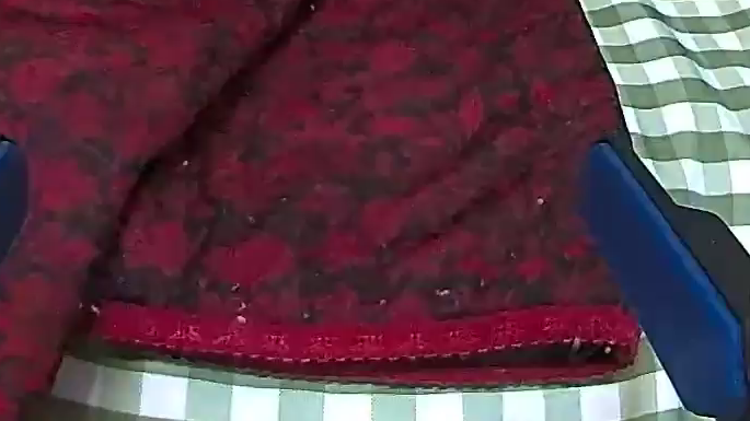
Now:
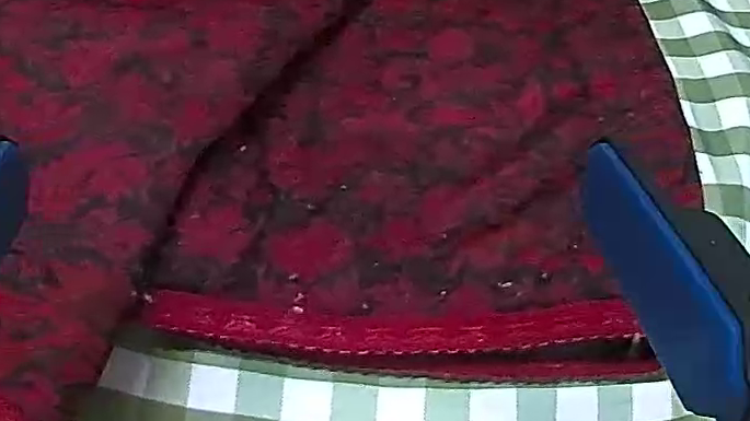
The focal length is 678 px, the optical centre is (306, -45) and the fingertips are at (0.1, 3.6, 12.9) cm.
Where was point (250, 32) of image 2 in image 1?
[194, 48]
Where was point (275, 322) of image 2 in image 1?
[220, 331]
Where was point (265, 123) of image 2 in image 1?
[208, 138]
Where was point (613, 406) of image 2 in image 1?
[561, 409]
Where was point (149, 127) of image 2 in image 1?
[95, 143]
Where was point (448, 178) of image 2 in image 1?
[389, 190]
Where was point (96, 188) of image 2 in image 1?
[47, 203]
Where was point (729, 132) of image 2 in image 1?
[674, 137]
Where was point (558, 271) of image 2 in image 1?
[496, 280]
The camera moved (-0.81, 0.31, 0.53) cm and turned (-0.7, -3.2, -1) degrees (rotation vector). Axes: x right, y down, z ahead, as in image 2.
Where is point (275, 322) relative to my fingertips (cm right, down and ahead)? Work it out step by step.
Match in image 1: (220, 331)
Lens distortion: too large to triangulate
Estimated depth ≈ 16.9 cm
Right of the camera ≈ -0.9 cm
Down from the camera ≈ 10.2 cm
From the fingertips = (right, down, depth) − fingertips = (-0.9, 10.2, 16.9) − (0.1, 3.6, 12.9) = (-1.0, 6.6, 4.0) cm
Between the fingers? no
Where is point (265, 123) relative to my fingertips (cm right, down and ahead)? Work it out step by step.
Match in image 1: (208, 138)
Lens distortion: too large to triangulate
Estimated depth ≈ 22.4 cm
Right of the camera ≈ -1.4 cm
Down from the camera ≈ 5.7 cm
From the fingertips = (right, down, depth) − fingertips = (-1.4, 5.7, 22.4) − (0.1, 3.6, 12.9) = (-1.5, 2.1, 9.5) cm
Between the fingers? no
